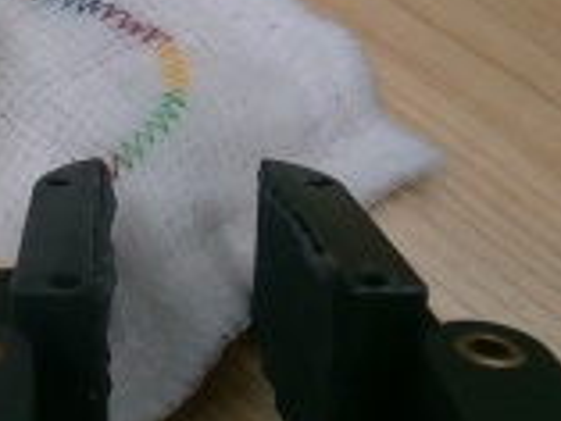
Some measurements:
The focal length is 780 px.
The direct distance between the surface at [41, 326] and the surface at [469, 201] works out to 8.1 cm.
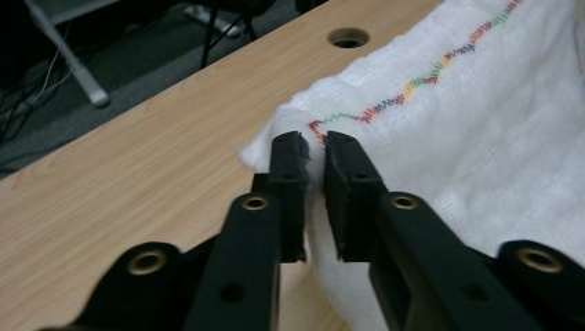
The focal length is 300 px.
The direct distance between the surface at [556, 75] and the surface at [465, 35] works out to 7.1 cm.
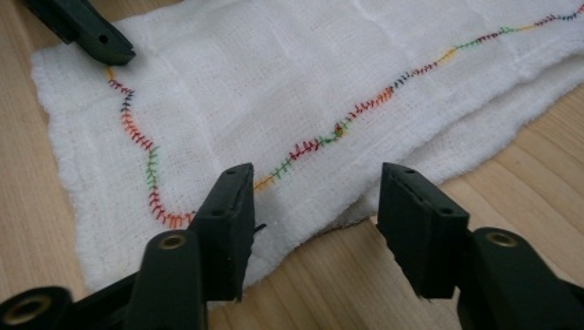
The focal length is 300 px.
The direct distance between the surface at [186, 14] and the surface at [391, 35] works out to 10.1 cm.
